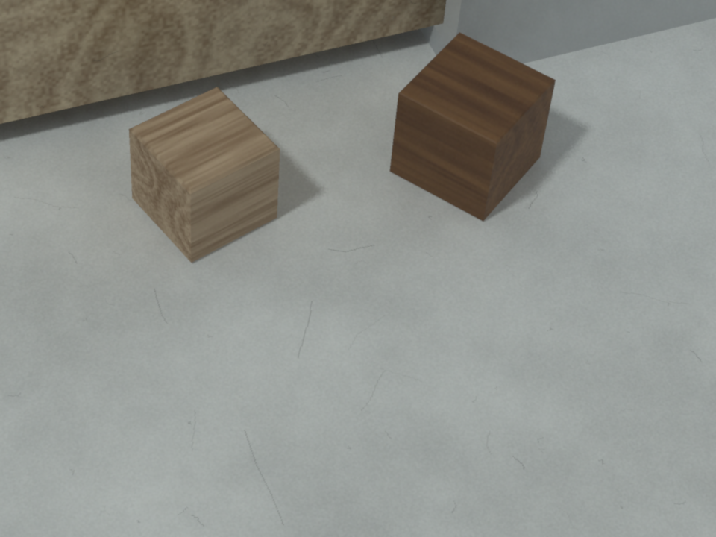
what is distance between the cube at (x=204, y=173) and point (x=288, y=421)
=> Best guess: 7.1 centimeters.
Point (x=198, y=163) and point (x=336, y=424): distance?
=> Somewhere around 8.0 centimeters.
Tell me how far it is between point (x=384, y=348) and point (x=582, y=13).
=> It comes to 13.8 centimeters.
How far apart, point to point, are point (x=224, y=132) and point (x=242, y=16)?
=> Roughly 4.7 centimeters in a straight line.
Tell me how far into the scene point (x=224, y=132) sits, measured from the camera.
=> Approximately 48.9 centimeters.
